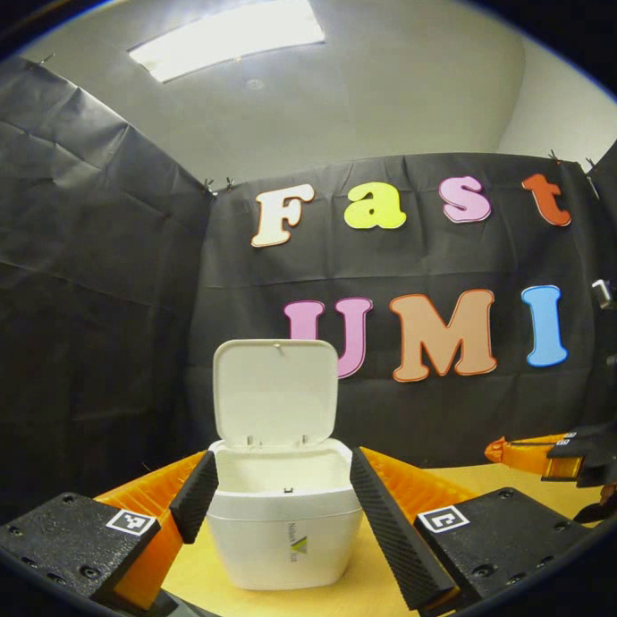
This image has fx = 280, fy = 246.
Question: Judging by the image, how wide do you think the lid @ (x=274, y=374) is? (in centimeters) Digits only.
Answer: 19.7

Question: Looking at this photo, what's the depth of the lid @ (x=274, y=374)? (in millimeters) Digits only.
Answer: 433

